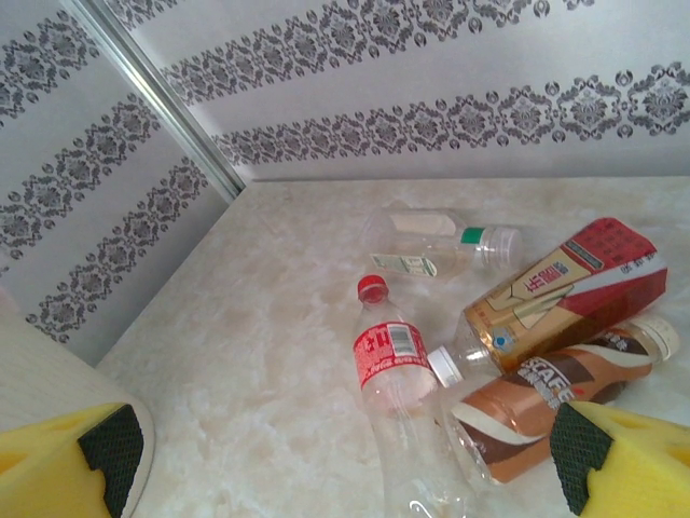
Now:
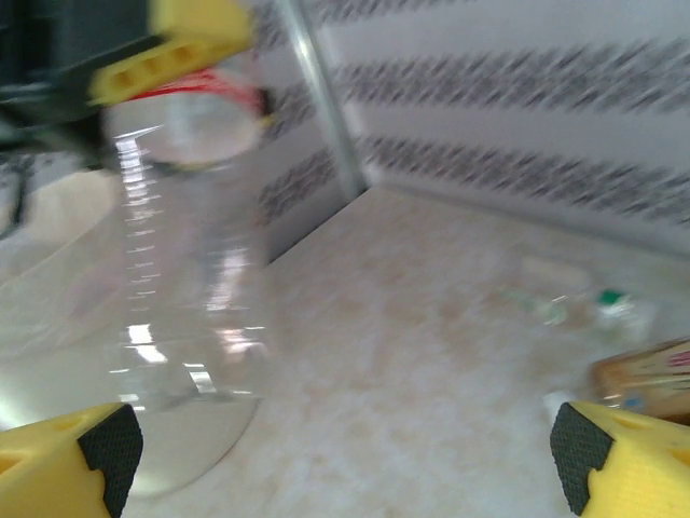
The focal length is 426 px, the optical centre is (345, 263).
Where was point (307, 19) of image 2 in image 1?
[109, 24]
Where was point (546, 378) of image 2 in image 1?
[433, 336]
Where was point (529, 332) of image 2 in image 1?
[413, 293]
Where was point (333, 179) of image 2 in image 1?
[206, 187]
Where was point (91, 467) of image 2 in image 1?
on the gripper
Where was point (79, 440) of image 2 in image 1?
on the gripper
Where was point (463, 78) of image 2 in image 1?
[283, 46]
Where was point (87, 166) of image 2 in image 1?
moved
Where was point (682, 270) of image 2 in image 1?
[542, 186]
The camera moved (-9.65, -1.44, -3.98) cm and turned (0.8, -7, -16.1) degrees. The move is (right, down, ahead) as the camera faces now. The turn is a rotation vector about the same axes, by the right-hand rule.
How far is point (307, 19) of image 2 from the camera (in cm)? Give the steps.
In image 1: (109, 24)
Lens distortion: small
With the camera's turn undone = (109, 24) rotated by (-0.8, 7, 16.1) degrees = (243, -3)
Disparity in x = 243 - 307 = -64 px
Pixels from centre = 243 - 345 = -102 px
Depth = (focal length * move right - pixels from centre * move ahead) / disparity = (426 * (-9.65) - (-102) * (-3.98)) / (-64) = (-4110.9 - 405.96) / (-64) = -4516.86 / (-64) = 70.6 cm
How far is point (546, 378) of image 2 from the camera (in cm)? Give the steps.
In image 1: (433, 336)
Lens distortion: small
With the camera's turn undone = (433, 336) rotated by (-0.8, 7, 16.1) degrees = (463, 374)
Disparity in x = 463 - 546 = -83 px
Pixels from centre = 463 - 345 = 118 px
Depth = (focal length * move right - pixels from centre * move ahead) / disparity = (426 * (-9.65) - 118 * (-3.98)) / (-83) = (-4110.9 - (-469.64)) / (-83) = -3641.26 / (-83) = 43.9 cm
